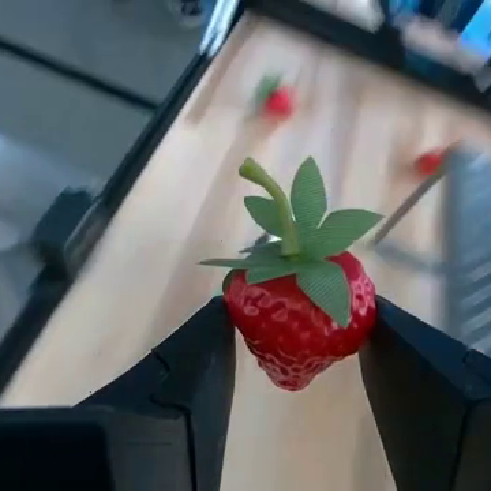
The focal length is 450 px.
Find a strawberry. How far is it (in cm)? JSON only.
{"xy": [298, 287], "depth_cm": 9.1}
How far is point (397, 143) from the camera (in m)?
0.532
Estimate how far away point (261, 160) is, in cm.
45.2
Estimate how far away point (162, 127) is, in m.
0.439
